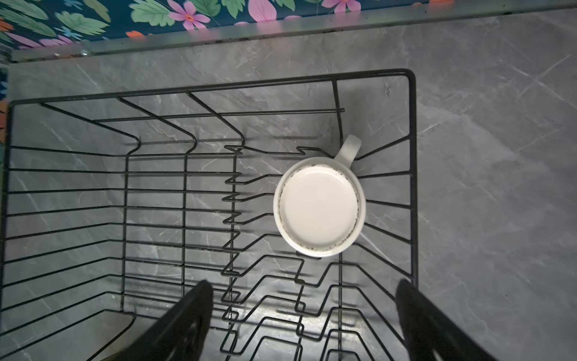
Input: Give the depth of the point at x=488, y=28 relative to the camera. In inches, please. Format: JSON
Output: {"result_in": 9.9}
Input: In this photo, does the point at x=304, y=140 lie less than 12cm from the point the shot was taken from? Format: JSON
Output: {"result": false}
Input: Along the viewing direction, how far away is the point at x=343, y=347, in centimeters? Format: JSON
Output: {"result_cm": 27.1}
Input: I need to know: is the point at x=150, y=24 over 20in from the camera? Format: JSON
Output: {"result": false}
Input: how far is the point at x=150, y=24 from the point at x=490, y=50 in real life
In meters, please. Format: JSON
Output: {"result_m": 0.489}
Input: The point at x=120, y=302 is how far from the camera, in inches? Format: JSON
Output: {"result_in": 13.2}
